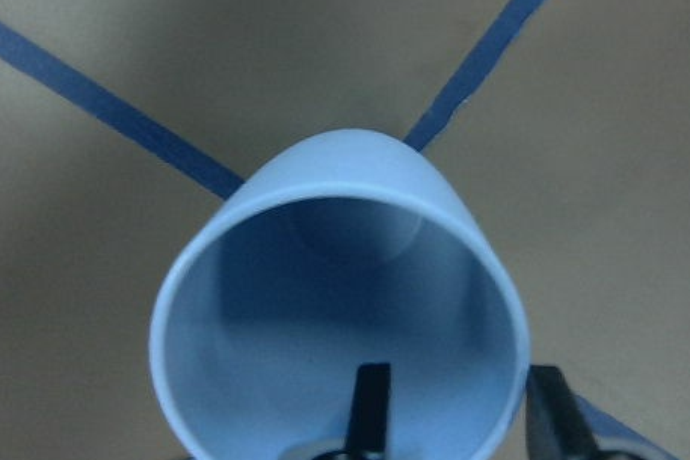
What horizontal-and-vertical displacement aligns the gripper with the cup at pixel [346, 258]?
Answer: left by 1.3 in, up by 0.5 in
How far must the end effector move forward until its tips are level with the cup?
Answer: about 3.6 in
